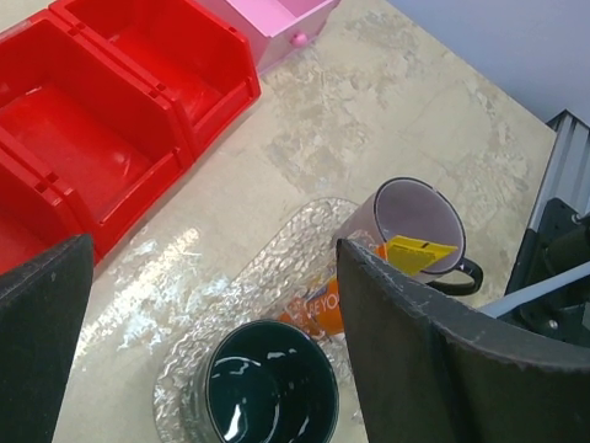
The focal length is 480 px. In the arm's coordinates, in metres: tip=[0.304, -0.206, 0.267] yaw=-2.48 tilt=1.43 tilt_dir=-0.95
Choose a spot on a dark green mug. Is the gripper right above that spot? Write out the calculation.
Dark green mug: at (259, 399)
Where the gripper would land: (129, 385)
Gap right in the image ≈ 0.098 m
Gap up in the image ≈ -0.006 m
Image right, in the arm's axes = (cos(yaw), sin(yaw)) = (cos(-2.48), sin(-2.48)) = (-0.789, -0.614)
Image up, in the arm's axes = (-sin(yaw), cos(yaw)) = (0.614, -0.789)
Move = gap right * image right + gap up * image up = 0.098 * (-0.789, -0.614) + (-0.006) * (0.614, -0.789) = (-0.081, -0.055) m
Goal = tip + move = (0.304, -0.206) + (-0.081, -0.055) = (0.223, -0.261) m
Distance to move = sqrt((-0.081)^2 + (-0.055)^2) = 0.098 m
Lined up (within 0.02 m)? 0.098 >= 0.02, so no
